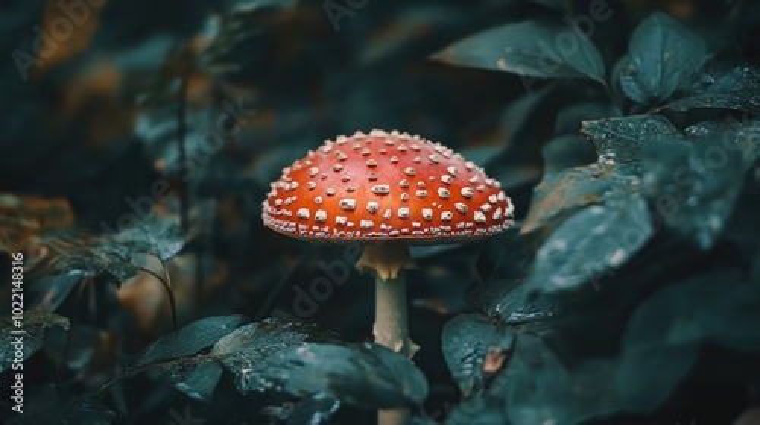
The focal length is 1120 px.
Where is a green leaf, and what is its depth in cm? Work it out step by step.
Pixel: (339, 375)
Edges: (247, 369), (426, 381)
Size in the image = √((426 - 247)² + (381 - 369)²) = 179 px
Actual size ≈ 6.1 cm
Distance = focal length · actual size / size in the image = 1120 · 6.1 / 179 = 38.2 cm
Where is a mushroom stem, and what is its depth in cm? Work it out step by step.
Pixel: (392, 316)
Edges: (388, 280), (400, 352)
Size in the image = √((400 - 388)² + (352 - 280)²) = 73 px
Actual size ≈ 3.4 cm
Distance = focal length · actual size / size in the image = 1120 · 3.4 / 73 = 52.2 cm
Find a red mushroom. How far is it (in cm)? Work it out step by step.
Pixel: (388, 208)
Edges: (269, 196), (509, 223)
Size in the image = √((509 - 269)² + (223 - 196)²) = 242 px
Actual size ≈ 10.4 cm
Distance = focal length · actual size / size in the image = 1120 · 10.4 / 242 = 48.1 cm
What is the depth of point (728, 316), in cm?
35.6
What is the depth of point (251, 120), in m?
0.71
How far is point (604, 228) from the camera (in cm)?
35.7
